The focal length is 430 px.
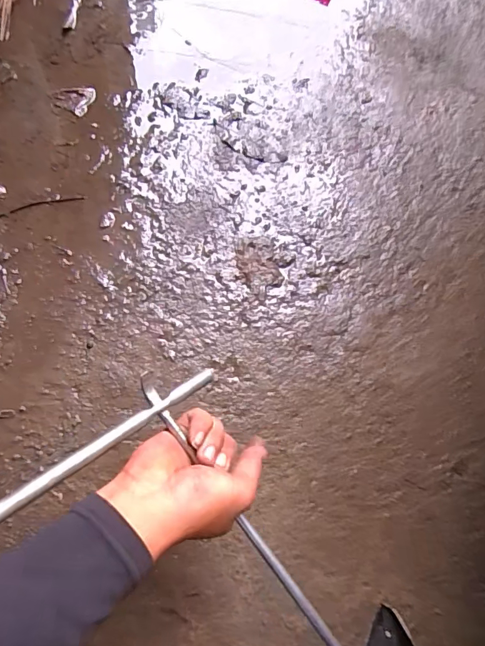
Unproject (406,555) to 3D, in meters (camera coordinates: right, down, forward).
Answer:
(0.175, 0.258, 0.532)

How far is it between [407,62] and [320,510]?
0.672m

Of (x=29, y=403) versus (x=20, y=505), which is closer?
(x=20, y=505)

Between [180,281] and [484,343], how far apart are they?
399mm

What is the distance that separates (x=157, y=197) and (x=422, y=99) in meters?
0.436

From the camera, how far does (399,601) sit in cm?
51.7

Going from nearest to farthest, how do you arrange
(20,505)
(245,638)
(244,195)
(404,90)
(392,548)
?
(20,505) → (245,638) → (392,548) → (244,195) → (404,90)

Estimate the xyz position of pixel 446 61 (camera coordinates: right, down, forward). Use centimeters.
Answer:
(31.0, -41.6, 72.3)

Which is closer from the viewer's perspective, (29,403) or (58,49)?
(29,403)

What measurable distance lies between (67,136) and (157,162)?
145 mm

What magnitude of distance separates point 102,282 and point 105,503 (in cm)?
33.5

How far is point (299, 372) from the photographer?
56.4cm

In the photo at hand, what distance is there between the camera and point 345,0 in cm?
73.0

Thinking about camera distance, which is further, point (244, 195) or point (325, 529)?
point (244, 195)

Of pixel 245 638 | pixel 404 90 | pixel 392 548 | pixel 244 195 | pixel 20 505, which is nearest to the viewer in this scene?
pixel 20 505

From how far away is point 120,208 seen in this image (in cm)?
57.7

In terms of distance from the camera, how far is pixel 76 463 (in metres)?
0.302

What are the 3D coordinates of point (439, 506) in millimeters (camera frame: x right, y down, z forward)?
(217, 209, 550)

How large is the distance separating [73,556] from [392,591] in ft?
1.306

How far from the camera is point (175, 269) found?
570mm

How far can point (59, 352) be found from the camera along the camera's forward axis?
1.702 ft

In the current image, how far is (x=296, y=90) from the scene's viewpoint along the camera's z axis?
663mm

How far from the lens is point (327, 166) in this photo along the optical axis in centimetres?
64.0
